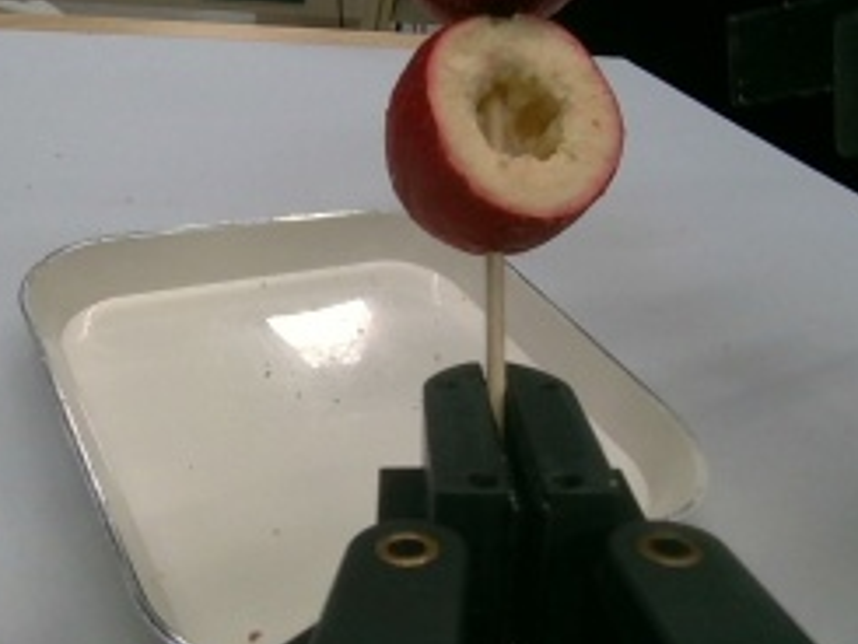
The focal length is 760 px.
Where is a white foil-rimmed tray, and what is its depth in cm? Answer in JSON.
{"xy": [246, 341], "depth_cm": 22.5}
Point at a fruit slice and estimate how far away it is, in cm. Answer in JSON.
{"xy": [506, 131], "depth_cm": 8.4}
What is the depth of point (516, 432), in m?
0.091
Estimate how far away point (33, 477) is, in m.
0.175
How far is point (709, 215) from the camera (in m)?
0.389
